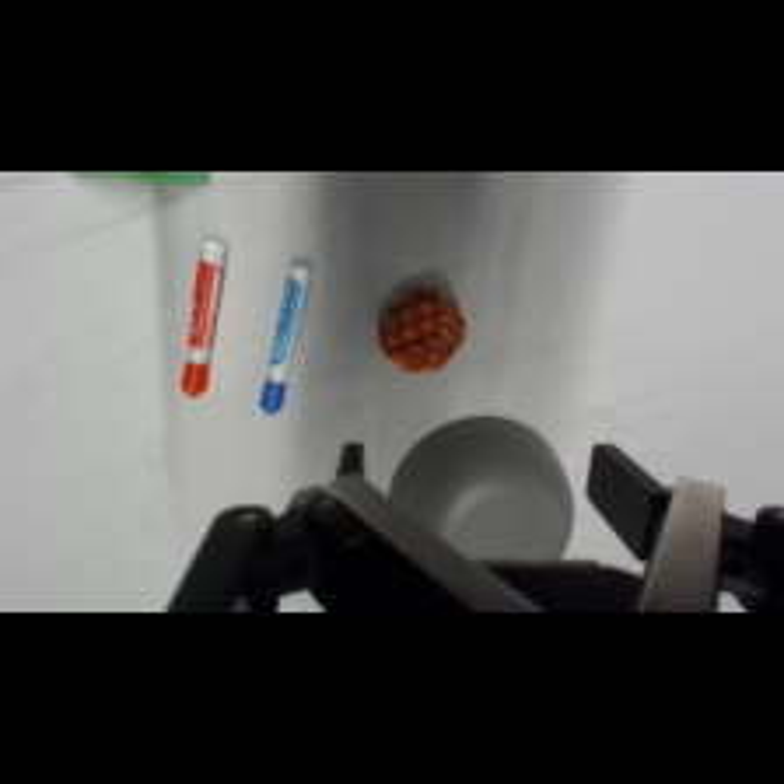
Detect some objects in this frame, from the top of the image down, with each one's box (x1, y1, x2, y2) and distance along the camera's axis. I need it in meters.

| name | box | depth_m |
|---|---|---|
| red marker | [182, 238, 228, 399] | 0.314 |
| blue marker | [262, 262, 312, 416] | 0.322 |
| orange textured ball | [382, 287, 466, 374] | 0.310 |
| gray bowl | [392, 416, 574, 564] | 0.356 |

